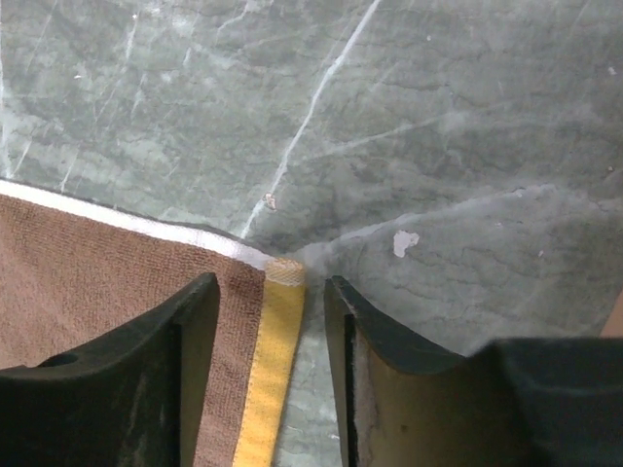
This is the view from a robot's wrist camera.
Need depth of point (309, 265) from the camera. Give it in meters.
It's about 0.154 m away.
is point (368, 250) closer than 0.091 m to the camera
no
